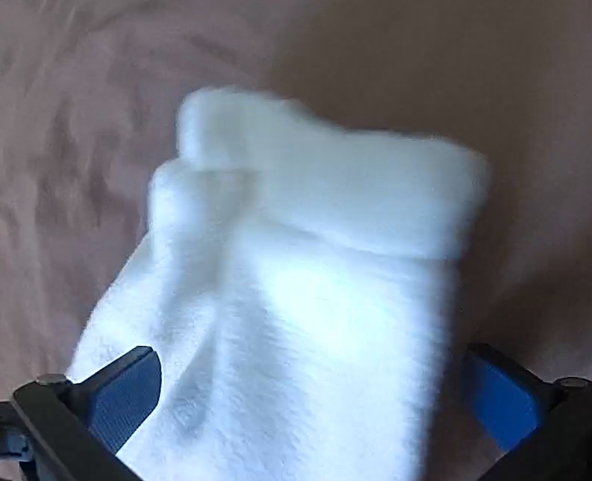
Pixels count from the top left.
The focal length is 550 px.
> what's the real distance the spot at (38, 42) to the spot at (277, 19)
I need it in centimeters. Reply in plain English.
The distance separating the spot at (38, 42) and the spot at (277, 19) is roughly 22.7 cm.
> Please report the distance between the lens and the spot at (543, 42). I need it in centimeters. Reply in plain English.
Looking through the camera, the spot at (543, 42) is about 14.7 cm away.
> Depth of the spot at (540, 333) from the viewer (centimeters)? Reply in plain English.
The spot at (540, 333) is at a depth of 13.4 cm.
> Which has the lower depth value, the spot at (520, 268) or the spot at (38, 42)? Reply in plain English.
Between the spot at (38, 42) and the spot at (520, 268), the nearer to the camera turns out to be the spot at (520, 268).
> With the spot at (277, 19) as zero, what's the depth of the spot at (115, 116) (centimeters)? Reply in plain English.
From the viewpoint, the spot at (115, 116) is farther than the spot at (277, 19) by approximately 5.0 cm.
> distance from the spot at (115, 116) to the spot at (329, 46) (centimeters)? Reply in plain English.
Measured point to point, the spot at (115, 116) and the spot at (329, 46) are 12.3 cm apart.
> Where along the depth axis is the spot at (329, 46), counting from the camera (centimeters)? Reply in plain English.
The spot at (329, 46) appears at a camera distance of 19.3 cm.
